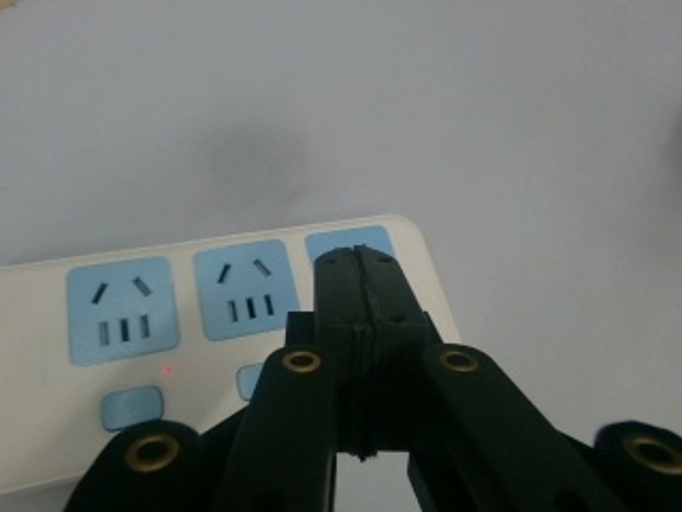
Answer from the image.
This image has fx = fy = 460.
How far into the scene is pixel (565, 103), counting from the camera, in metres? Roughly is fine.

0.29 m.

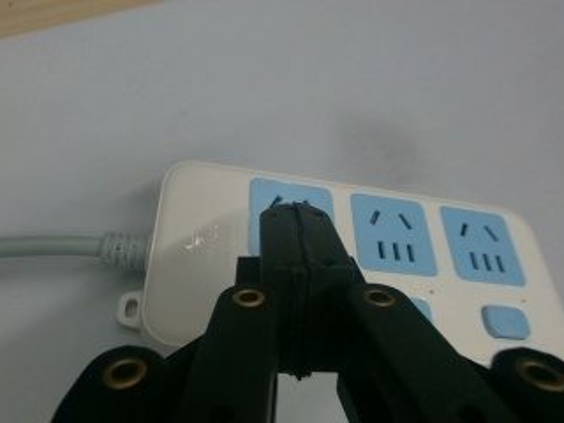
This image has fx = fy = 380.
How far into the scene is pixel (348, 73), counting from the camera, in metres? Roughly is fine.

0.25 m.

